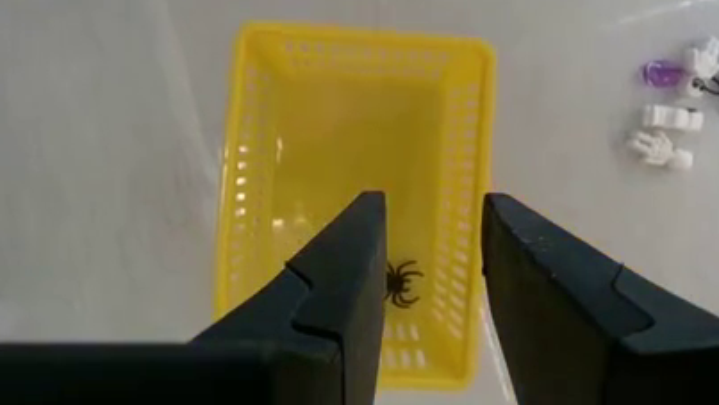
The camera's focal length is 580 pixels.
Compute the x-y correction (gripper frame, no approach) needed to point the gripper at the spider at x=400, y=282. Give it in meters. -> left by 0.01 meters, down by 0.12 meters
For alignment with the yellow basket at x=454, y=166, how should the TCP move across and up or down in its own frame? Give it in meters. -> right by 0.02 meters, down by 0.06 meters
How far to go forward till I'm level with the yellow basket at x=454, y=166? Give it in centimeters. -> about 16 centimeters
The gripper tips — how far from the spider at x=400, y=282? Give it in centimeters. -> about 20 centimeters
